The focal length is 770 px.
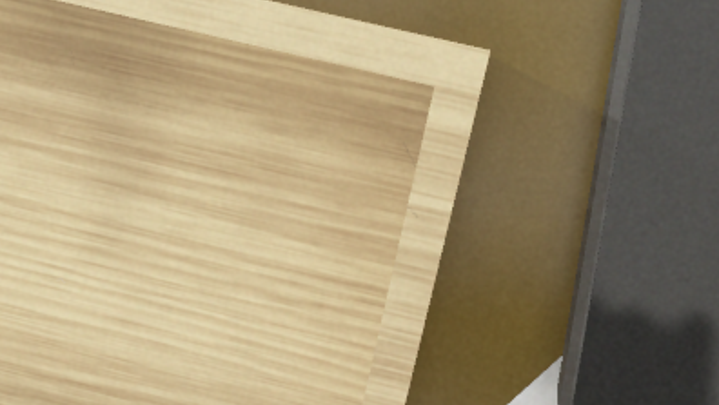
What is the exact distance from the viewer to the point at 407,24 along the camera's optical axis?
0.132 m

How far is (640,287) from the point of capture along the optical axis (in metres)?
0.125

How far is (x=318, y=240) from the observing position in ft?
0.451

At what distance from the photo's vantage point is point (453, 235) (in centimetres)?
13.7

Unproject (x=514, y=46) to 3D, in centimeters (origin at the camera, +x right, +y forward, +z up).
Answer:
(2.6, 13.0, 2.6)

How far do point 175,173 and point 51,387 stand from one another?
51 mm

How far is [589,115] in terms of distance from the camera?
13.0 cm

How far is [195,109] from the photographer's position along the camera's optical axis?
0.137 m

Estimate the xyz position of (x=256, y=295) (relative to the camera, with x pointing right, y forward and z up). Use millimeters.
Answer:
(-19, 141, -17)

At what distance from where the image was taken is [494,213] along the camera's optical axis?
0.443 ft

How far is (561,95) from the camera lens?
0.426 feet
